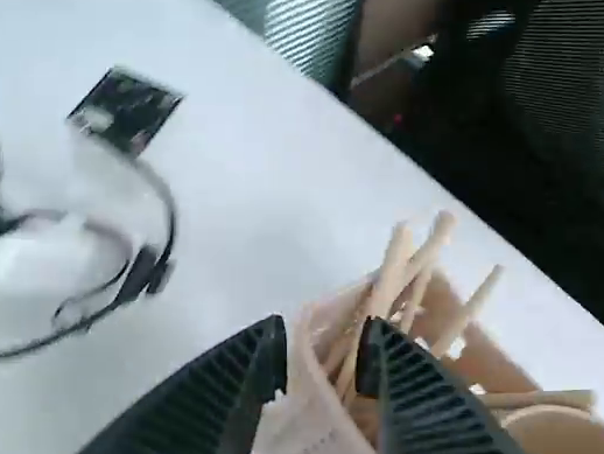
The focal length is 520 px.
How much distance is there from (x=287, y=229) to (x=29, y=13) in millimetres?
286

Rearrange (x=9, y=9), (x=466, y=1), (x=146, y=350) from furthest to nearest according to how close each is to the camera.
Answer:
(x=466, y=1), (x=9, y=9), (x=146, y=350)

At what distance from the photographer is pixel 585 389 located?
0.379 metres

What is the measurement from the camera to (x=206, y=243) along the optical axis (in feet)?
1.219

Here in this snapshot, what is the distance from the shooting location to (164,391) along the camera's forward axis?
10.0 centimetres

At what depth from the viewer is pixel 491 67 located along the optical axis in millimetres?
648

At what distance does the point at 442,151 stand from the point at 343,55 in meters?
0.624

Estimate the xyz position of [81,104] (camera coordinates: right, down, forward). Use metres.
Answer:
(-0.167, -0.093, 0.407)

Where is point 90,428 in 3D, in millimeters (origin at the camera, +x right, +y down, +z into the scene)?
(-118, 112, 292)

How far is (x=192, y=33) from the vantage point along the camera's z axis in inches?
18.96

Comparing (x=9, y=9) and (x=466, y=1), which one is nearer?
(x=9, y=9)

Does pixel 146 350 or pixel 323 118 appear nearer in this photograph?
pixel 146 350

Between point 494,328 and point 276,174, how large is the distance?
0.673 ft

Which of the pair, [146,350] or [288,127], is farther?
[288,127]

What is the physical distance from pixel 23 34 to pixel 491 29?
1.626ft

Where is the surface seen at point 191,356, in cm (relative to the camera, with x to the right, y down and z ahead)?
(-6.9, 8.1, 32.7)

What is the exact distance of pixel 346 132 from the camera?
18.21 inches

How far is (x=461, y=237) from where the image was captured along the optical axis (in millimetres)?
431

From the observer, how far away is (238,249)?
37.5 centimetres

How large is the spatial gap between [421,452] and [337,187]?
35.0 cm

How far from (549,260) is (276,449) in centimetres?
54.2

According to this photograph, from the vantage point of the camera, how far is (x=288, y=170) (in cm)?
42.4

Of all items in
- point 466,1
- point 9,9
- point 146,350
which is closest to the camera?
point 146,350
